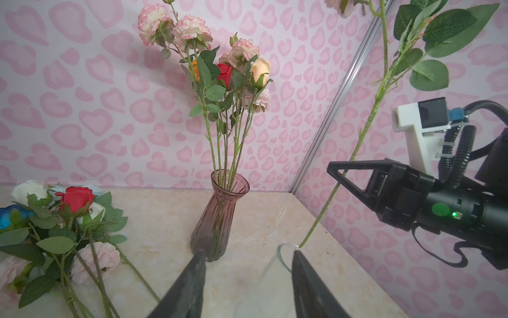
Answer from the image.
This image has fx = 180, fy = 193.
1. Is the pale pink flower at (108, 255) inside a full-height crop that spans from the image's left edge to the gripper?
yes
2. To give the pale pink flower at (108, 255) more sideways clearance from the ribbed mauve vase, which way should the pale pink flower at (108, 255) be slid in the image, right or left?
left
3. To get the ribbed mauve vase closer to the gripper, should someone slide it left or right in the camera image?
right
